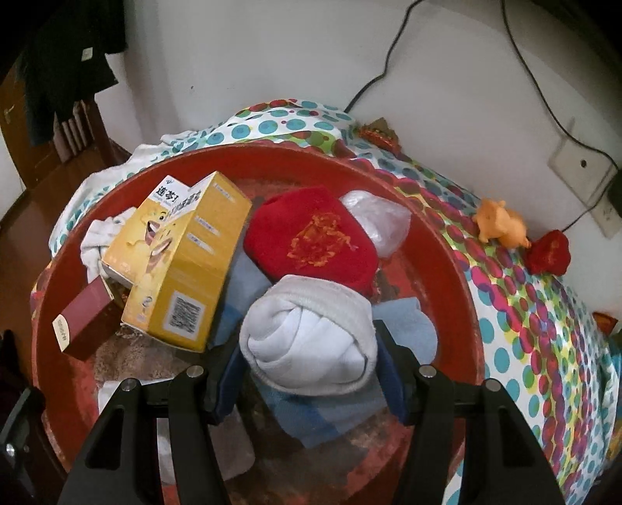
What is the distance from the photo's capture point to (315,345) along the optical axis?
8.5cm

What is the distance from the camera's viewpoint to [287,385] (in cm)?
8.8

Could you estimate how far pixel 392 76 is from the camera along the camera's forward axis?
0.765ft

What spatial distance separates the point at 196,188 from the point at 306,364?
0.349 ft

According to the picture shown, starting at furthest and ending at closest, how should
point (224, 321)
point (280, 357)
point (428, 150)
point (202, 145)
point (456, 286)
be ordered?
point (428, 150), point (202, 145), point (456, 286), point (224, 321), point (280, 357)

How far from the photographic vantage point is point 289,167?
217mm

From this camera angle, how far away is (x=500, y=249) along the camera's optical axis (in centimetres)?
22.4

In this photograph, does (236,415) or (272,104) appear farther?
(272,104)

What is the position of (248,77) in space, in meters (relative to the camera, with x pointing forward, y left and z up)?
(0.353, 0.123, 0.364)

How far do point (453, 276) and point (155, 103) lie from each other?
98.6 centimetres

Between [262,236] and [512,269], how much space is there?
276 millimetres

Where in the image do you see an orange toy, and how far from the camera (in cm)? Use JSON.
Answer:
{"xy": [502, 225], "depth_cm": 19.8}

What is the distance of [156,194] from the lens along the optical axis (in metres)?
0.144

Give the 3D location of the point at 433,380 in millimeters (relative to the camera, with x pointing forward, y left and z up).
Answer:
(66, -42, -40)

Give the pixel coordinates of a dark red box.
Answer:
(82, 323)

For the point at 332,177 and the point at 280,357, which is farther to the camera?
the point at 332,177

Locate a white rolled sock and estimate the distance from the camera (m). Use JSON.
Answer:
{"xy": [311, 338], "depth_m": 0.086}

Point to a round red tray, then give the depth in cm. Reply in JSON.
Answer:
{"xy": [456, 274], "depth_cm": 14.8}

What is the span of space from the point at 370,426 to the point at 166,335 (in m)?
0.127

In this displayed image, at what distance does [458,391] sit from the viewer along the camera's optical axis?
0.209ft

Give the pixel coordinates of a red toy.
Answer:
[548, 253]

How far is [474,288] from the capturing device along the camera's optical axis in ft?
0.620
